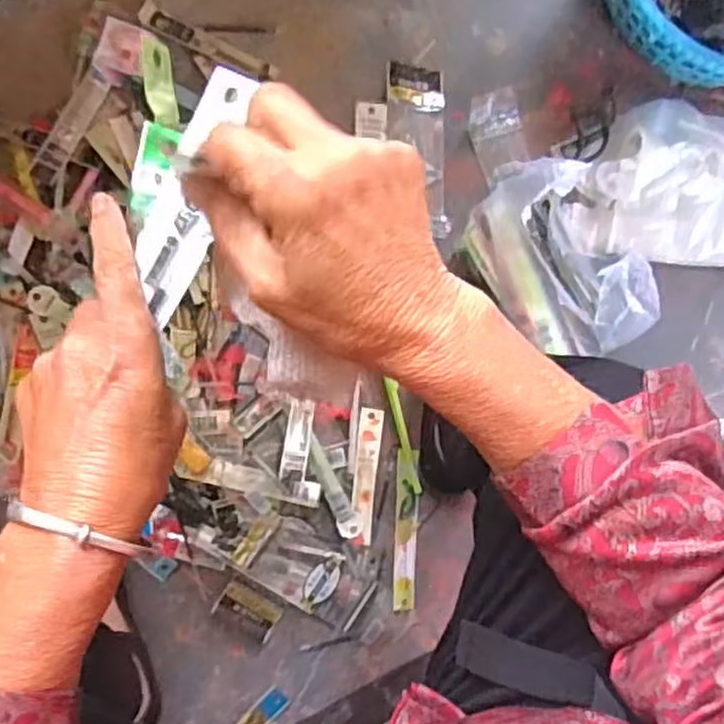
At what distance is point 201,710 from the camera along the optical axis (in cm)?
70.0

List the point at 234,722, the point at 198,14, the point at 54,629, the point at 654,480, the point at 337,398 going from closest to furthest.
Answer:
the point at 54,629 → the point at 654,480 → the point at 337,398 → the point at 234,722 → the point at 198,14

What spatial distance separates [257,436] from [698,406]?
514 millimetres

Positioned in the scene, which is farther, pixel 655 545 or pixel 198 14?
pixel 198 14

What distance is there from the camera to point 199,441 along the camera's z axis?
0.737 m

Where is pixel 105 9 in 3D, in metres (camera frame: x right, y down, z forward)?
(-0.278, -0.371, 0.853)

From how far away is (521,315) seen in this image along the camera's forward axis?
0.794 metres

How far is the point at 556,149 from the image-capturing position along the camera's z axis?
88.3 centimetres

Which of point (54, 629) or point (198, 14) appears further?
point (198, 14)

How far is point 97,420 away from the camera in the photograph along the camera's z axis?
288mm

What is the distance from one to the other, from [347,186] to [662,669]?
22.5 centimetres

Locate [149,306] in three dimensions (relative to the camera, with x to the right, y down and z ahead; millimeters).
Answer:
(-92, -21, 320)

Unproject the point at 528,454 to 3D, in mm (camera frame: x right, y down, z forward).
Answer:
(69, 40, 294)

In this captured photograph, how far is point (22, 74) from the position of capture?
0.834m

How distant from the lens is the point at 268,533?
732 millimetres

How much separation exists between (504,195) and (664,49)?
0.833 ft

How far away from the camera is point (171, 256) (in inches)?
12.75

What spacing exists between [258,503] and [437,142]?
1.488 ft

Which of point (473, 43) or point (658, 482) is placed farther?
point (473, 43)

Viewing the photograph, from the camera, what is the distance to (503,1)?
92.1 cm

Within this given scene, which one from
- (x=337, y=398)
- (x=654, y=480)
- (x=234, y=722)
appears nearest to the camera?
(x=654, y=480)

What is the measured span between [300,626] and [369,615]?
2.96 inches

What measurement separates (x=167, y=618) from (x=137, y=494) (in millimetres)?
489
